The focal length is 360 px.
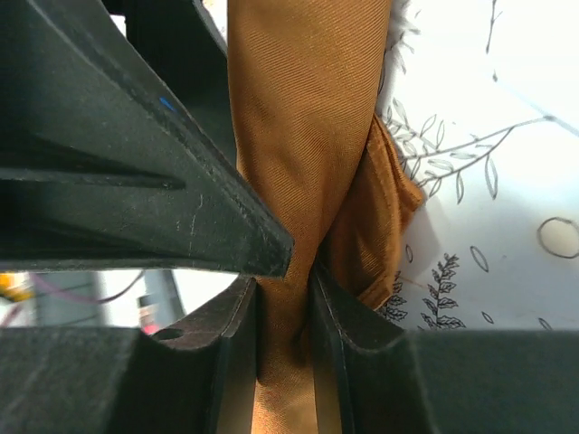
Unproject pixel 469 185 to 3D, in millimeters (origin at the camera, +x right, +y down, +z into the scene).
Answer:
(44, -9, 87)

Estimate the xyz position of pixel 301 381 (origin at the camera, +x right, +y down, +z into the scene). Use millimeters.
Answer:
(4, 60, 134)

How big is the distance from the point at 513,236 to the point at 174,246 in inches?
3.19

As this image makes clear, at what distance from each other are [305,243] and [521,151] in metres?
0.062

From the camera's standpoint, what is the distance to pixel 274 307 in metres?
0.119

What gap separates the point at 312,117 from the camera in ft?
0.331

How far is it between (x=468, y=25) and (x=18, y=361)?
0.100m

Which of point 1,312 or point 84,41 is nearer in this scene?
point 84,41

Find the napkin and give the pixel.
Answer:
[302,136]

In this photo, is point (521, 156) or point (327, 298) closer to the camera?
point (521, 156)

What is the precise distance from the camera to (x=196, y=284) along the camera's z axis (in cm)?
37.1

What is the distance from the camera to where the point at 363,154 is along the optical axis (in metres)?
0.112

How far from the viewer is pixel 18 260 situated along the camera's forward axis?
0.259ft

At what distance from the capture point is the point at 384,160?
105mm

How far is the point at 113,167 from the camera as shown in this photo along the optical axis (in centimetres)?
8.0

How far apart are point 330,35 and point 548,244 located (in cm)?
7.2

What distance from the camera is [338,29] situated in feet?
0.306

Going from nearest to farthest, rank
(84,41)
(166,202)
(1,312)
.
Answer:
(84,41) → (166,202) → (1,312)
